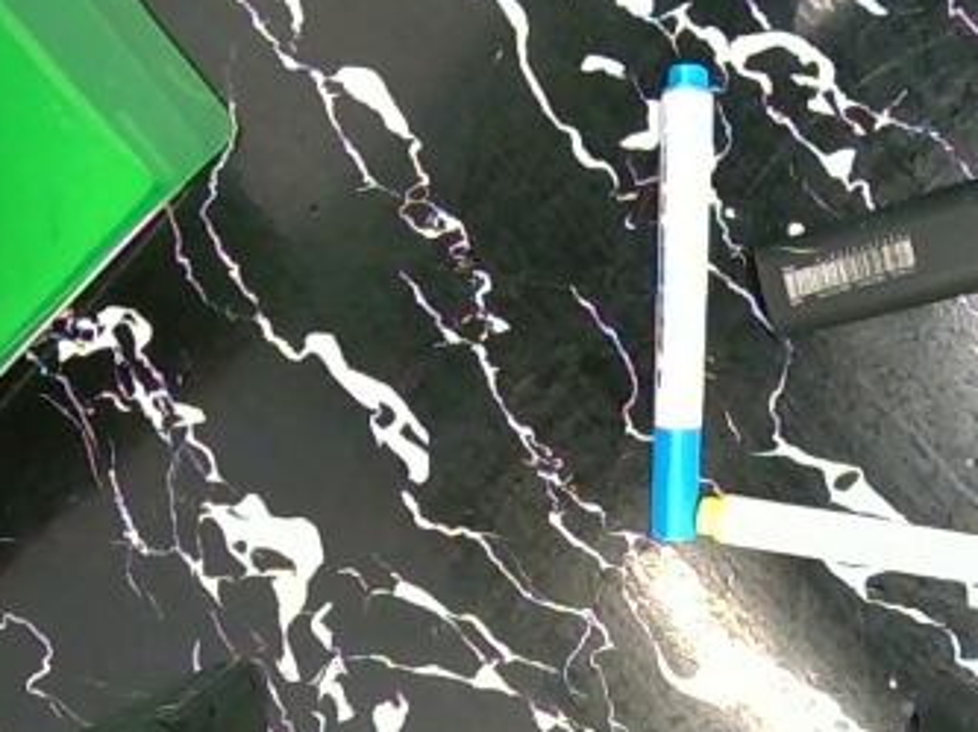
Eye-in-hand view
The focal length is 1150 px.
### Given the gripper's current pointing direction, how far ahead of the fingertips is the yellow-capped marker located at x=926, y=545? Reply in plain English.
Something like 115 mm.

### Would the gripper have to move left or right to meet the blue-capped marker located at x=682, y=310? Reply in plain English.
Pretty sure it's right.

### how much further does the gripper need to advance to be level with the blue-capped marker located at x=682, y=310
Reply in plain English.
About 159 mm, forward only.

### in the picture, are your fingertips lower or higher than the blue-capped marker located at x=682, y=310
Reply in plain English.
The fingertips are lower in the picture.

